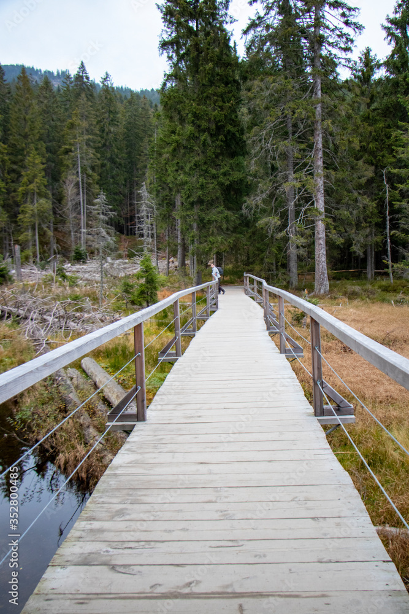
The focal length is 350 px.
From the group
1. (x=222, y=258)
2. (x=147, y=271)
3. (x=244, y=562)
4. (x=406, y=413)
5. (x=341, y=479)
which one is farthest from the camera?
(x=222, y=258)

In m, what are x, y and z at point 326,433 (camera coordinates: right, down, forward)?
(1.17, 1.21, 3.36)

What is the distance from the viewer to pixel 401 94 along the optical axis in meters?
21.7

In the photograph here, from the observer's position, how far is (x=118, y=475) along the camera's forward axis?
2.60 m

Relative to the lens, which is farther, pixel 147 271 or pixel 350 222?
pixel 350 222

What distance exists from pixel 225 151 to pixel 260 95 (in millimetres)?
4436

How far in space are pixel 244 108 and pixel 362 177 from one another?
8648 mm

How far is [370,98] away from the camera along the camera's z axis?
23.8 metres

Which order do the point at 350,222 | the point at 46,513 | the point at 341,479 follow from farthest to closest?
the point at 350,222, the point at 46,513, the point at 341,479

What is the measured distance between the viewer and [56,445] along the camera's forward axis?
533 cm

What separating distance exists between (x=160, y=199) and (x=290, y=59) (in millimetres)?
11140

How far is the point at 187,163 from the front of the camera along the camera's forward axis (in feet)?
65.6

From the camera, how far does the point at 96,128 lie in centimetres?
4025

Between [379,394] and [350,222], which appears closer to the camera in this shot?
[379,394]

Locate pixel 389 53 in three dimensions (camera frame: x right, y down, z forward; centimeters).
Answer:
(1184, -1627, 2248)

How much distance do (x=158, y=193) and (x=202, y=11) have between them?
10274 mm

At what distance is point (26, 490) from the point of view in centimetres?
449

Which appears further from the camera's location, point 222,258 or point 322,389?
point 222,258

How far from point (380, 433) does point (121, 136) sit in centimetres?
5114

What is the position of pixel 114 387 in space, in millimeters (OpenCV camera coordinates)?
(-1576, 1399, 6125)

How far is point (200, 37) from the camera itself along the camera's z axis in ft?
64.3

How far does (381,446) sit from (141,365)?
3.15 metres

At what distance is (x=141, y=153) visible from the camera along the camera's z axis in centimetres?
4734
